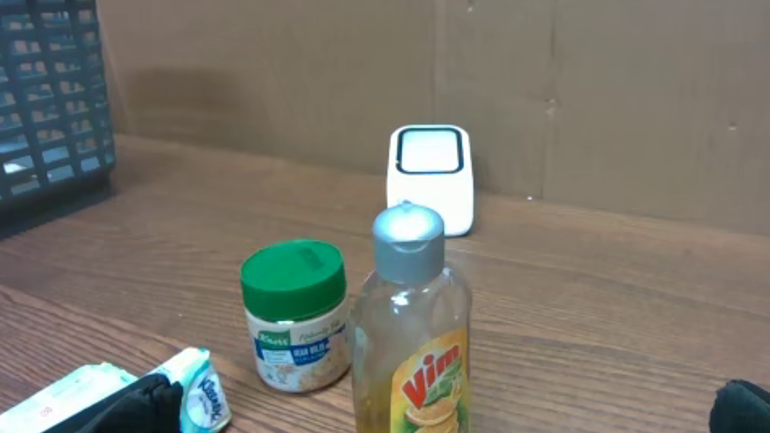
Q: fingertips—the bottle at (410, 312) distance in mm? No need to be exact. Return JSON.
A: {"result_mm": 135}
